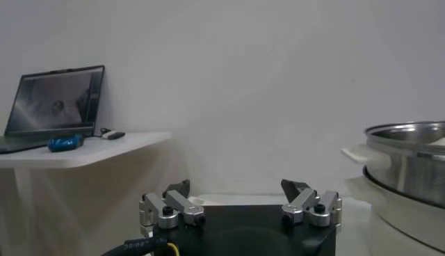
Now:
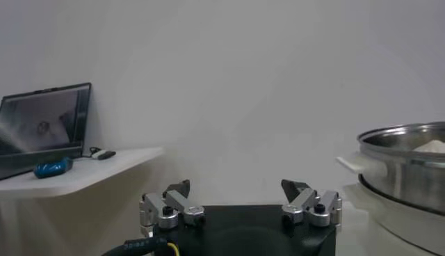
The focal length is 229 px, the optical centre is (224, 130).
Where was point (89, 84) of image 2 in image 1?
[102, 67]
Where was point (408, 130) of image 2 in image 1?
[418, 127]
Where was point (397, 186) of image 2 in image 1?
[401, 178]
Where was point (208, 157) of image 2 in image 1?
[215, 144]
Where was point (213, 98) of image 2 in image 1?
[222, 86]
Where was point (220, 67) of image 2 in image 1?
[231, 55]
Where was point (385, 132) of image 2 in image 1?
[394, 128]
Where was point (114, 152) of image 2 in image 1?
[123, 133]
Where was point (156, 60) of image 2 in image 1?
[168, 45]
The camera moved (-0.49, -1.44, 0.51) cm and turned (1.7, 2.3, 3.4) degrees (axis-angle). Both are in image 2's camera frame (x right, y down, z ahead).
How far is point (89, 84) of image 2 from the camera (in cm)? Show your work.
Match in image 1: (102, 67)
Lens distortion: small
Corrected for the turn = (102, 67) rotated by (-1.7, -2.3, -3.4) degrees = (87, 81)
Shift in y = 81 - 84 = -3 px, too small to triangulate
Depth: about 74.2 cm
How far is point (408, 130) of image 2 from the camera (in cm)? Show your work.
Match in image 1: (418, 127)
Lens distortion: small
Corrected for the turn = (418, 127) rotated by (-1.7, -2.3, -3.4) degrees = (402, 123)
Shift in y = 123 - 130 = -7 px, too small to triangulate
Depth: about 44.4 cm
